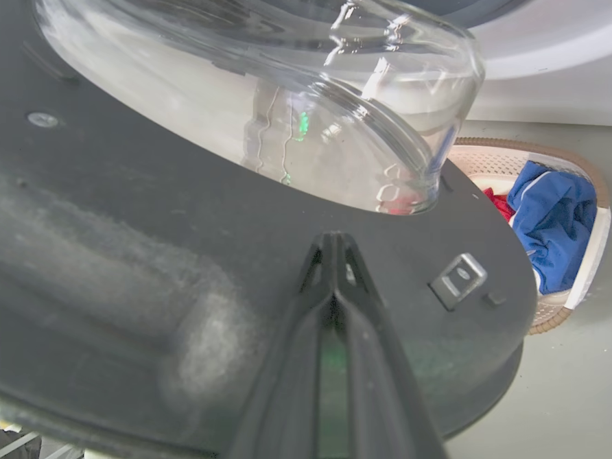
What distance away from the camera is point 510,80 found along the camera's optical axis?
362mm

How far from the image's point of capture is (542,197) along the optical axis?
0.433 metres

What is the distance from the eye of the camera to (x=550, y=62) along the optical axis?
0.996 feet

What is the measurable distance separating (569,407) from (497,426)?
4.96 inches

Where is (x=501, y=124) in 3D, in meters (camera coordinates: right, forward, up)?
(0.309, 0.514, 0.167)

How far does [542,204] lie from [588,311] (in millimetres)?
186

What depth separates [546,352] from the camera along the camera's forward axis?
50.6 centimetres

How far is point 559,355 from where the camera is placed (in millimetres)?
492

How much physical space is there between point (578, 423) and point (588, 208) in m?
0.320

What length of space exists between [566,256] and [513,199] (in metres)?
0.098

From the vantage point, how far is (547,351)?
50.5 centimetres

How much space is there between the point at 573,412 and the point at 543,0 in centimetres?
54.8

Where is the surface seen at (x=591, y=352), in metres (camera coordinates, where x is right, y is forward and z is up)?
(0.416, 0.460, -0.181)

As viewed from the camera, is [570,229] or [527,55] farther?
[570,229]

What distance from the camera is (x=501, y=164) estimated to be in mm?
487

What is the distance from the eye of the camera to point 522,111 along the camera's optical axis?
0.449m

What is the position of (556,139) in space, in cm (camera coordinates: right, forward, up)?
(40.1, 51.2, 14.5)

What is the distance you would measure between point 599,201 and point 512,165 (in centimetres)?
11.8

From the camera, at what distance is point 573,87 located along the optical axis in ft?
1.115
